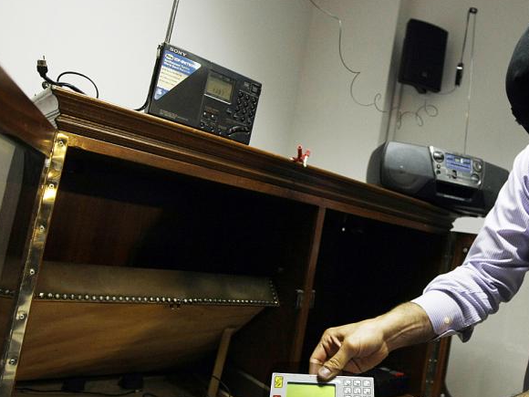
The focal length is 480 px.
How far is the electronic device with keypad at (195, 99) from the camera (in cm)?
89.8
